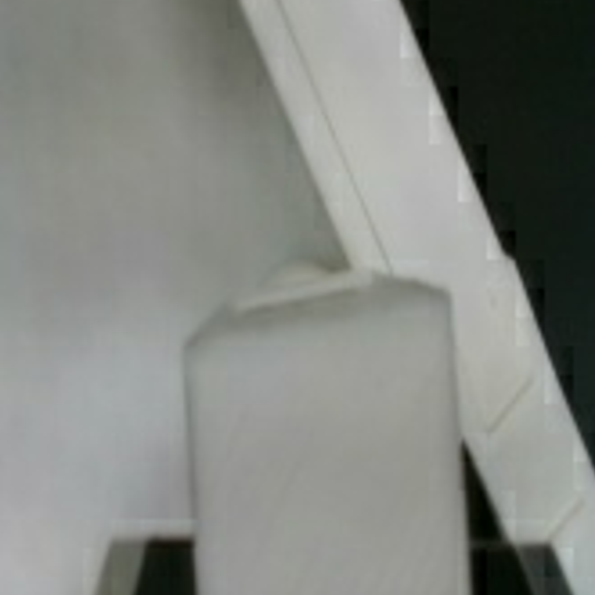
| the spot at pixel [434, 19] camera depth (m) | 0.15 |
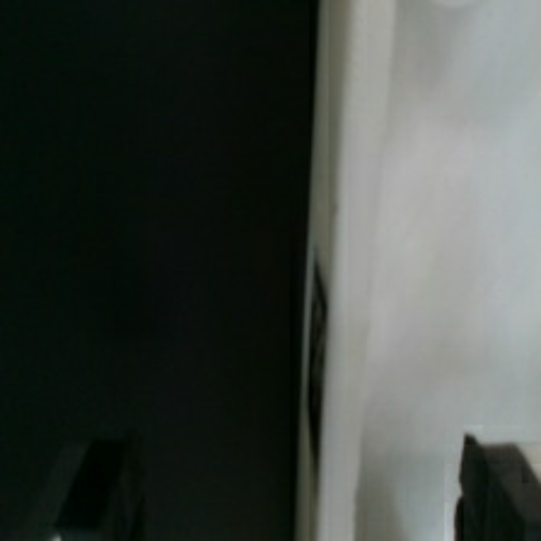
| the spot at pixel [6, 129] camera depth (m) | 0.08 |
